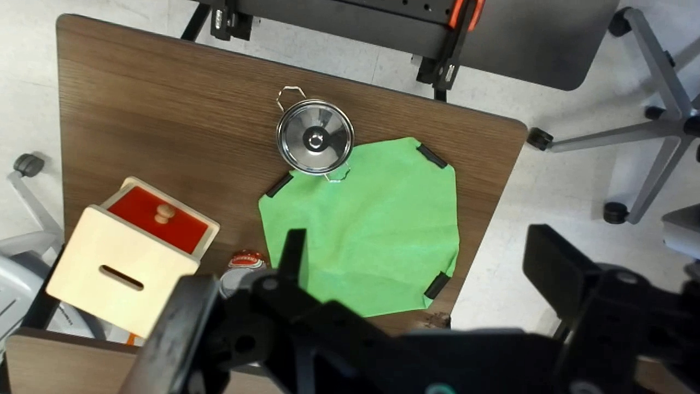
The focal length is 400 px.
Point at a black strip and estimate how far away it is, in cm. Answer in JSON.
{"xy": [431, 156], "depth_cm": 57.8}
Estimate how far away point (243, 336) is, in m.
0.107
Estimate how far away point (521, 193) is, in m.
1.371
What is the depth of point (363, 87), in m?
0.545
